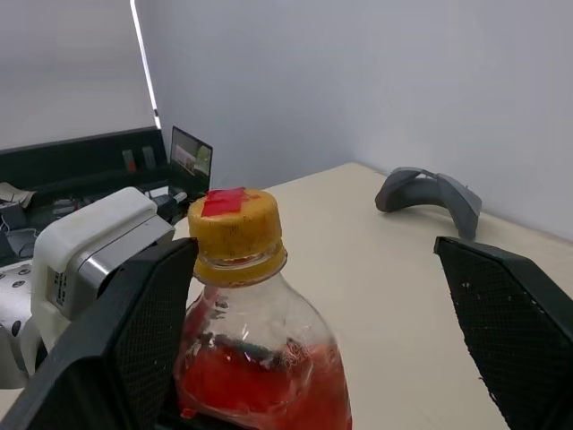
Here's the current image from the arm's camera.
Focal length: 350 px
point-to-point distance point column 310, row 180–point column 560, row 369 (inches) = 29.4
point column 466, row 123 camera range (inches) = 24.1
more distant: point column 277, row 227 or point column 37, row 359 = point column 37, row 359
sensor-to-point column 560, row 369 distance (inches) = 2.4
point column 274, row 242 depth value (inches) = 4.3
